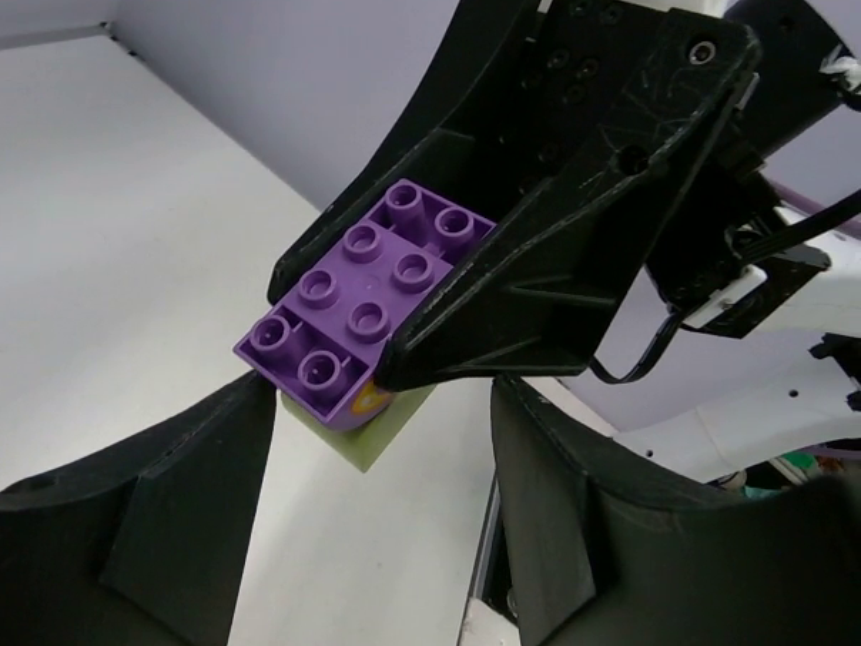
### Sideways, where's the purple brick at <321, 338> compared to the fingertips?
1.2 cm to the left

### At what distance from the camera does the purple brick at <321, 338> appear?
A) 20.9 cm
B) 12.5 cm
B

